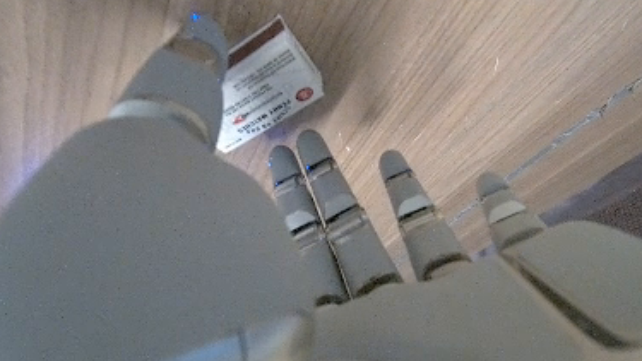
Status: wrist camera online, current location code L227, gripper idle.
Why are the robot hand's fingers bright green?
They aren't green; they're grey.
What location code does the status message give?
L227
The matchbox at (264, 86) — depth, in metres?
0.151 m
Work out how far the point at (35, 65) is from the camera's viewpoint. Use metres.
0.129 m
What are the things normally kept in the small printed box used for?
Lighting fires or candles
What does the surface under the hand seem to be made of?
It seems to be made of wood, or something with a wood-grain finish.
